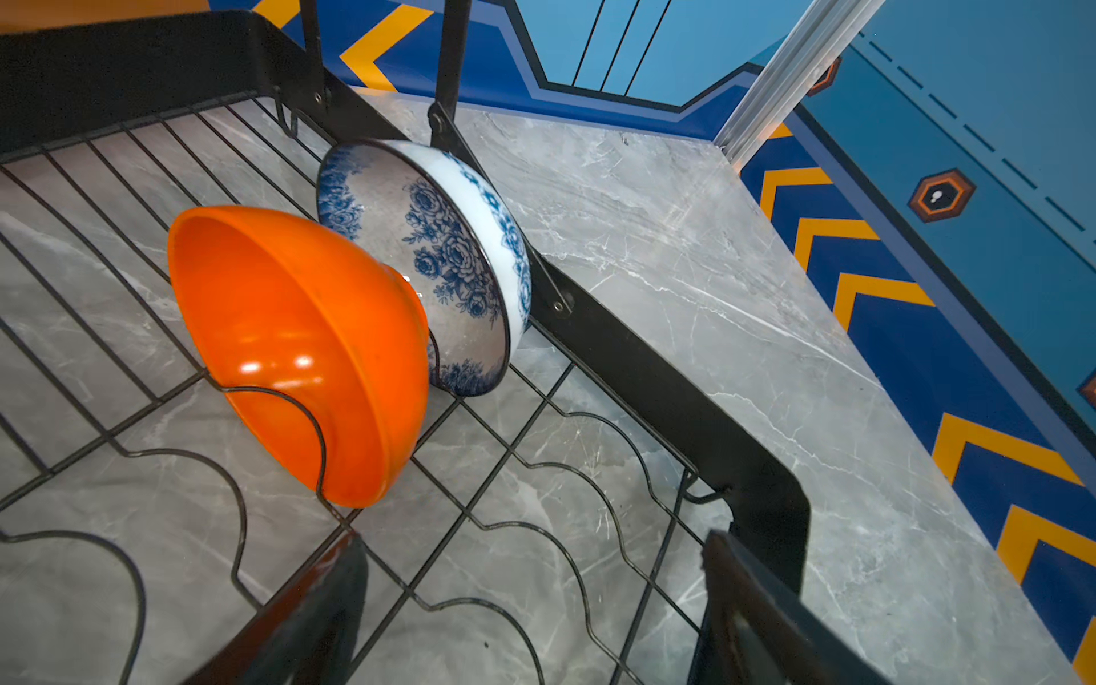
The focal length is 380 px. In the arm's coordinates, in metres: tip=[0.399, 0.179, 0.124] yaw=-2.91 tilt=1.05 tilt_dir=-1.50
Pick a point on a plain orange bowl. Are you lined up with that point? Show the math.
Plain orange bowl: at (297, 355)
Spot straight below the gripper: (466, 570)
Offset right in the picture: about -0.087 m
Offset up in the picture: about 0.076 m
Picture right, in the arm's axes = (cos(yaw), sin(yaw)) = (cos(-2.91), sin(-2.91)) = (-0.973, -0.230)
Picture up, in the arm's axes = (-sin(yaw), cos(yaw)) = (0.230, -0.973)
Move = offset right * picture right + offset up * picture up = -0.087 * (-0.973, -0.230) + 0.076 * (0.230, -0.973) = (0.102, -0.054) m
New position = tip + move = (0.399, 0.179) + (0.102, -0.054) = (0.501, 0.125) m
Length of the move = sqrt(0.102^2 + (-0.054)^2) = 0.115 m
Lined up (within 0.02 m)? 0.115 >= 0.02, so no
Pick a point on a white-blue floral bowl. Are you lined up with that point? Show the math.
White-blue floral bowl: at (427, 255)
Spot straight below the gripper: (466, 570)
Offset right in the picture: about -0.040 m
Offset up in the picture: about 0.148 m
Picture right, in the arm's axes = (cos(yaw), sin(yaw)) = (cos(-2.91), sin(-2.91)) = (-0.973, -0.230)
Picture up, in the arm's axes = (-sin(yaw), cos(yaw)) = (0.230, -0.973)
Move = offset right * picture right + offset up * picture up = -0.040 * (-0.973, -0.230) + 0.148 * (0.230, -0.973) = (0.073, -0.135) m
New position = tip + move = (0.399, 0.179) + (0.073, -0.135) = (0.472, 0.044) m
Length of the move = sqrt(0.073^2 + (-0.135)^2) = 0.153 m
Lined up (within 0.02 m)? 0.153 >= 0.02, so no
